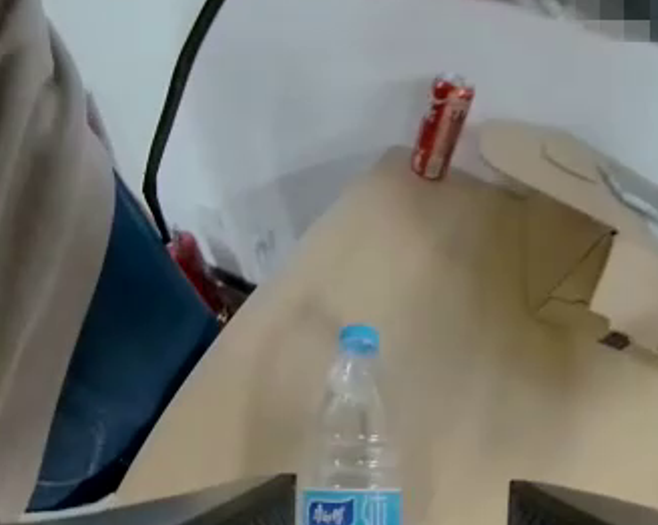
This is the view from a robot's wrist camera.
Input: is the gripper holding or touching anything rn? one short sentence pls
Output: The gripper doesn't appear to be holding anything; its jaws are open with a bottle between them.
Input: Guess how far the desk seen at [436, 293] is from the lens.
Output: Approx. 315 mm.
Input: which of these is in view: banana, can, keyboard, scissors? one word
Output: can
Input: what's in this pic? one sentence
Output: A wrist camera view of a light wooden tabletop with a clear blue-capped plastic bottle, a red can and a cardboard structure on it, with a person standing at the left and open gripper jaws at the bottom.
